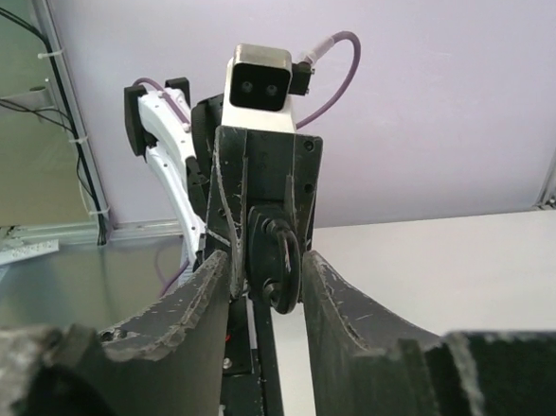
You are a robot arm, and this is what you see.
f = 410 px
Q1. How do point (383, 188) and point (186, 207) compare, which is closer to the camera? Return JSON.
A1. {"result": "point (186, 207)"}

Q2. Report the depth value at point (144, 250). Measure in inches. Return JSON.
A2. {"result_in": 32}

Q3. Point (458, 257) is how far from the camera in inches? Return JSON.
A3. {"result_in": 30}

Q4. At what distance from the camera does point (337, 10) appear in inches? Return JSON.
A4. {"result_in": 28}

